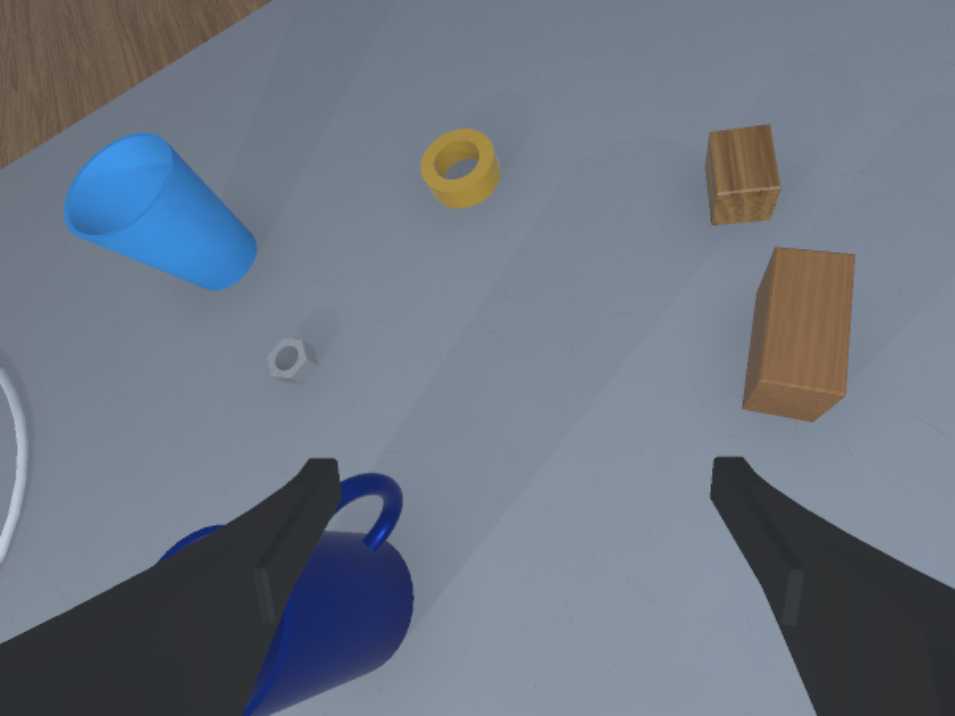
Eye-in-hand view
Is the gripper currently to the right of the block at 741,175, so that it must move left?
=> No.
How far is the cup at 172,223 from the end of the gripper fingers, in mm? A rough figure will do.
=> 317 mm.
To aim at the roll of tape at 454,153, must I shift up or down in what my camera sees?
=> Up.
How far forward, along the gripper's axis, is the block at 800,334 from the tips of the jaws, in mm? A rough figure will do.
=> 138 mm.
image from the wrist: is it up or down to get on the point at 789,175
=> Up.
